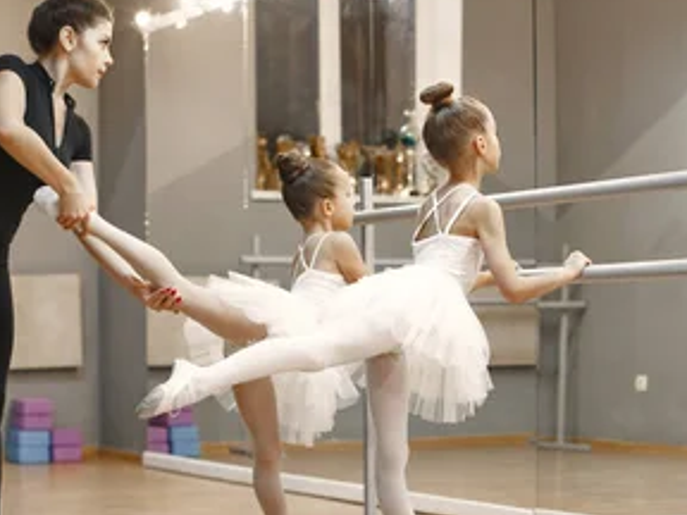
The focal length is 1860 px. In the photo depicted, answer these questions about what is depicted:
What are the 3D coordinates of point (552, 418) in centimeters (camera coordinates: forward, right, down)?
(533, 60, 46)

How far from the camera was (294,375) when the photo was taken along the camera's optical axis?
459 centimetres

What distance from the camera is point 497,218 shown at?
3.98m

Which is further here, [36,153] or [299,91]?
[299,91]

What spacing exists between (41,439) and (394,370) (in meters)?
4.60

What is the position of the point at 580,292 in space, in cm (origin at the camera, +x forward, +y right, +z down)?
(526, 67, 10)

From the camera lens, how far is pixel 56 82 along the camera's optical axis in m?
4.26

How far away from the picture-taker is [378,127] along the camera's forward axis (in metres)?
6.32

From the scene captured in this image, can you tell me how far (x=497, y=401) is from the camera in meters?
5.39

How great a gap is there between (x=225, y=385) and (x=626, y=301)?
163 centimetres

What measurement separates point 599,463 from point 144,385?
3554 mm

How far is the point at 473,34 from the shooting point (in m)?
5.73

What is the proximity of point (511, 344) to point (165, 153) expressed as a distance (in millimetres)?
2922

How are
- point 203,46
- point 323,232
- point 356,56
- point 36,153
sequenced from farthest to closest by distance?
point 203,46
point 356,56
point 323,232
point 36,153

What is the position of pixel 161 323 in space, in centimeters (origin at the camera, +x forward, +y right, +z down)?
(826, -80, 29)

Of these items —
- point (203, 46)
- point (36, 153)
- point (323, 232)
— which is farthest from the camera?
point (203, 46)

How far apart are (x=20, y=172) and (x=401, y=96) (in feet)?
7.36

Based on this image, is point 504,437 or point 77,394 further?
point 77,394

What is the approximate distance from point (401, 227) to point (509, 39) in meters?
0.66

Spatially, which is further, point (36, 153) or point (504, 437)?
point (504, 437)

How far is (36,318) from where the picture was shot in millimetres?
8655

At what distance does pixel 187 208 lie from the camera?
778 centimetres

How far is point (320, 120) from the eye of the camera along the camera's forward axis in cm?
676
